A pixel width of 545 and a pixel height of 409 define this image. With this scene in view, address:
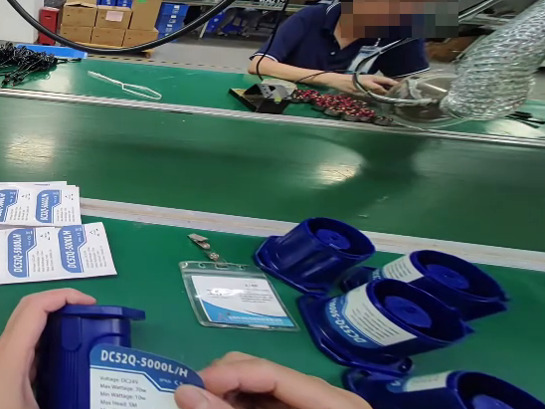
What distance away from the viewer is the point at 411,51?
1.438 meters

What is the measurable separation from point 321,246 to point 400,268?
0.080 meters

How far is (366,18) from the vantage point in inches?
46.67

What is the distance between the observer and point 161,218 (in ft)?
1.472

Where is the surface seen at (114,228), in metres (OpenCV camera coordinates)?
(-0.167, 0.053, 0.391)

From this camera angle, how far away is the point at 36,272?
0.959 feet

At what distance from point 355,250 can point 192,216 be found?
0.166 meters

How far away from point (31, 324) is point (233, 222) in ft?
1.119

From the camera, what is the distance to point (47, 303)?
0.208 m

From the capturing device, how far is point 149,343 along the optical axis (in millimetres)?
318

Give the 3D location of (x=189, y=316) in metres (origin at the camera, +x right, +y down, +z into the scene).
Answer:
(-0.072, 0.149, 0.359)

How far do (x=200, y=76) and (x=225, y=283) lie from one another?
2.994ft

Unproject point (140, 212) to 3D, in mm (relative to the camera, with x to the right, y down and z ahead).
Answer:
(-149, 26, 439)

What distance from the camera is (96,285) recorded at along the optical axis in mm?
322

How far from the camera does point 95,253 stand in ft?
1.116

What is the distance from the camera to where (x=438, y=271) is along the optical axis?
46.6 cm

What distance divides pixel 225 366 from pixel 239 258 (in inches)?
8.41

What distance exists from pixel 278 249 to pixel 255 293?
0.075m
